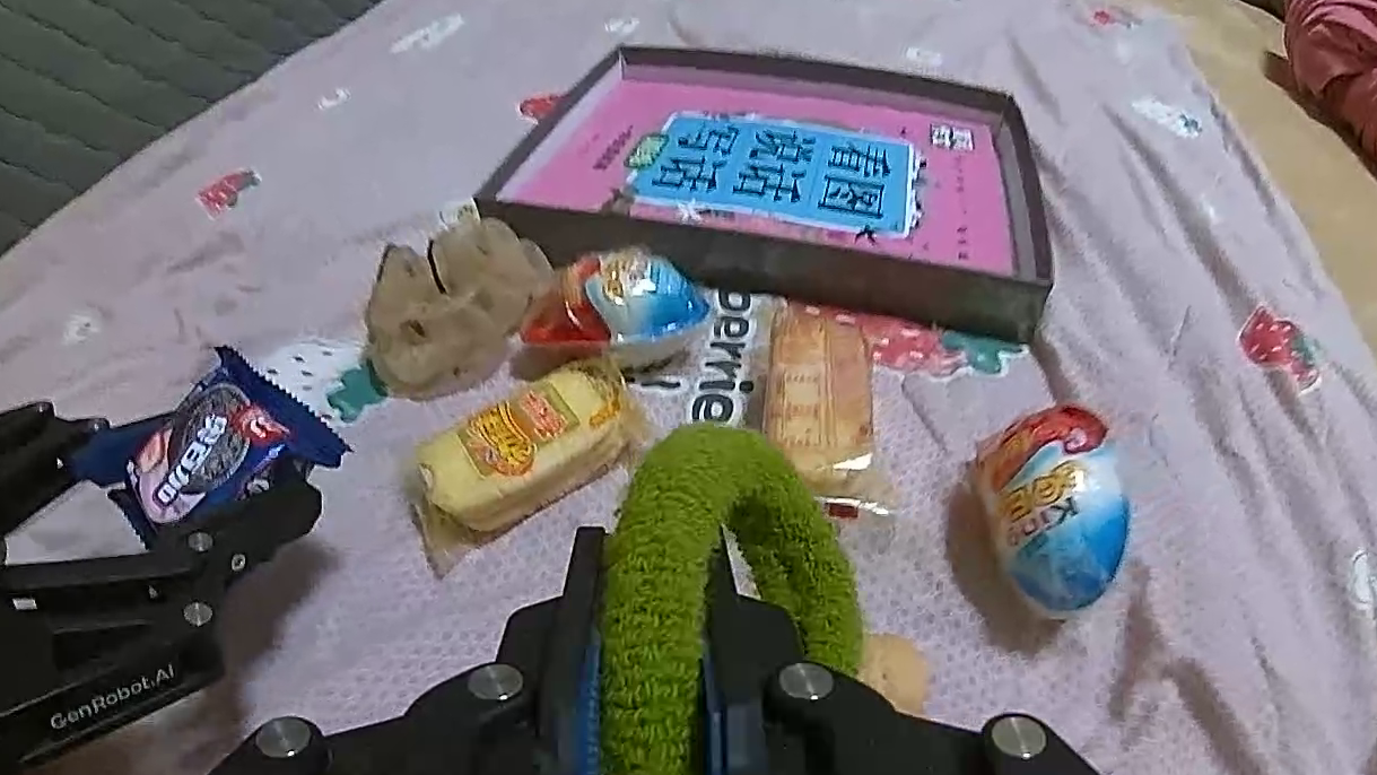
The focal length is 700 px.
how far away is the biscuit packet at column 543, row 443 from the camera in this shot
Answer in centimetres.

I'd estimate 24.6 cm.

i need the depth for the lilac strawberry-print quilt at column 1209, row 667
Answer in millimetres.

165 mm.

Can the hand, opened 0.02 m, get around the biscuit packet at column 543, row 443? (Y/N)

N.

